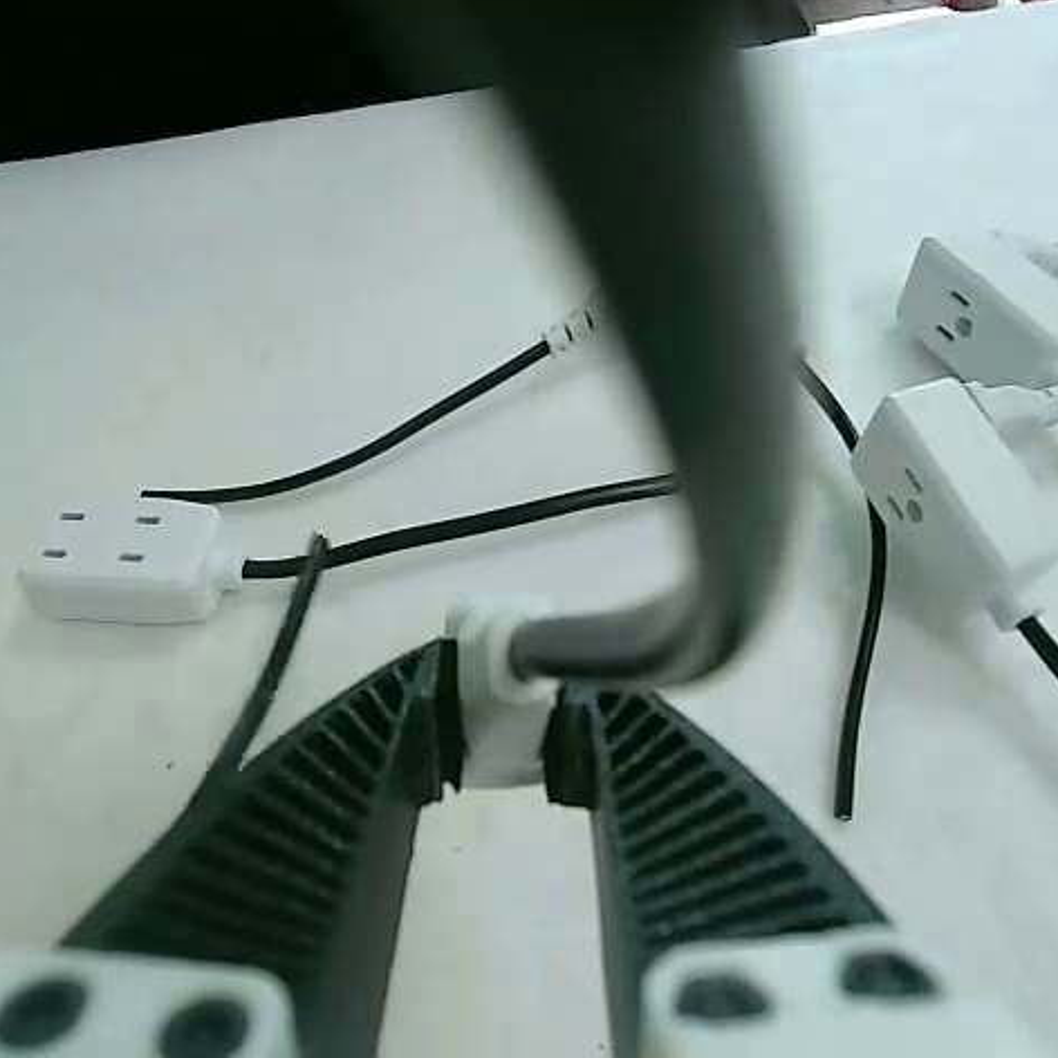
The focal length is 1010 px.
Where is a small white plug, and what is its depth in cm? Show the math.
Position in the image: (133, 563)
Edge pixels: (25, 560), (240, 560)
Size in pixels = 240 - 25 = 215 px
Real size ~ 5.3 cm
Distance = focal length * real size / size in pixels = 1010 * 5.3 / 215 = 24.9 cm
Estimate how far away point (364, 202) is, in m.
0.359
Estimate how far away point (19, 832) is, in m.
0.234
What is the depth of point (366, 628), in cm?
25.6
